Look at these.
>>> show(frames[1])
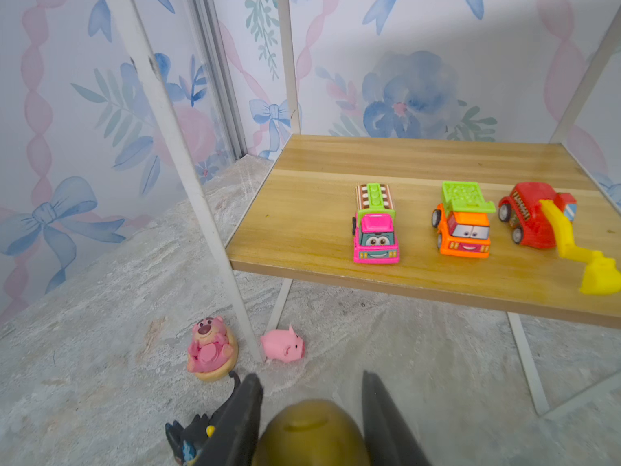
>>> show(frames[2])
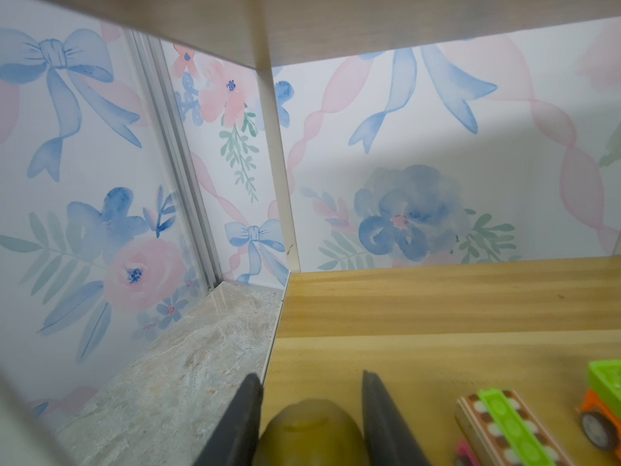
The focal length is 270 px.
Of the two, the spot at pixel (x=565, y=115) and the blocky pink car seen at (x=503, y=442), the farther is the spot at pixel (x=565, y=115).
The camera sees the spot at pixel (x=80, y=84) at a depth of 37.7 centimeters.
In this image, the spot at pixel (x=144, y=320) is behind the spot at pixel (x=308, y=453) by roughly 41.7 centimeters.
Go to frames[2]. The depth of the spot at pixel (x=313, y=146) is 41.5 centimeters.
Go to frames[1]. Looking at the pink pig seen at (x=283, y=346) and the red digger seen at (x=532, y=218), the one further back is the pink pig.
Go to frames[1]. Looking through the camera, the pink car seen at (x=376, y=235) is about 17.6 centimeters away.
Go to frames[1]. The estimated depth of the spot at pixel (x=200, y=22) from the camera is 52.9 centimeters.
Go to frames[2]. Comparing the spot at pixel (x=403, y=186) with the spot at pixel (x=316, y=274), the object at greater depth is the spot at pixel (x=403, y=186).
